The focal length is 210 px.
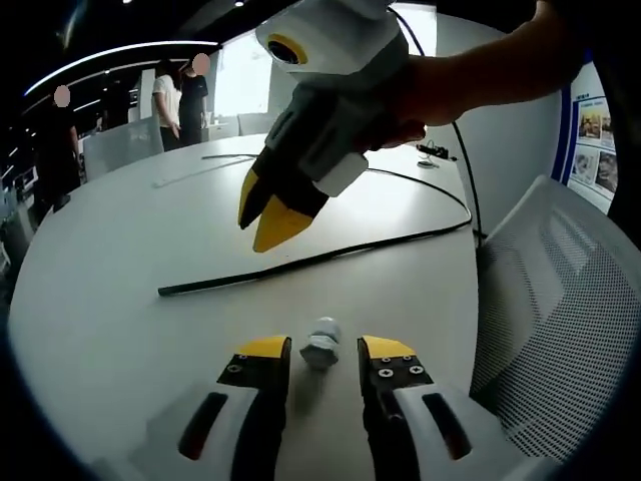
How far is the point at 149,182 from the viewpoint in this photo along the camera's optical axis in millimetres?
367

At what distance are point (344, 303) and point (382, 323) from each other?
34mm

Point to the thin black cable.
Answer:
(301,263)

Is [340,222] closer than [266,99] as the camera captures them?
Yes

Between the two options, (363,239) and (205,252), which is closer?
(205,252)

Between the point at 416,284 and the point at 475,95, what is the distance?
174 mm

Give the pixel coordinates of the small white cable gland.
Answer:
(321, 344)

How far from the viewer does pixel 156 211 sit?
0.254 meters

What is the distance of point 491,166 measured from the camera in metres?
1.569

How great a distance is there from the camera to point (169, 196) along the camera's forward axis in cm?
30.3

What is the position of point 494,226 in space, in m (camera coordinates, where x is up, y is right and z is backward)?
(0.177, 1.907, -1.816)

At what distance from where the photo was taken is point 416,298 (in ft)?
0.570

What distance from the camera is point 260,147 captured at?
0.725 m

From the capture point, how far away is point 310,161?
119mm

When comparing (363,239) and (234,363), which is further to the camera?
(363,239)

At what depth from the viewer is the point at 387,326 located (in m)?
0.147

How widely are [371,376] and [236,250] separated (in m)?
0.178

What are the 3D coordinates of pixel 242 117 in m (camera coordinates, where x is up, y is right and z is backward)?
(1.161, -0.761, -1.614)

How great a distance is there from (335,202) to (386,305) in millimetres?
202
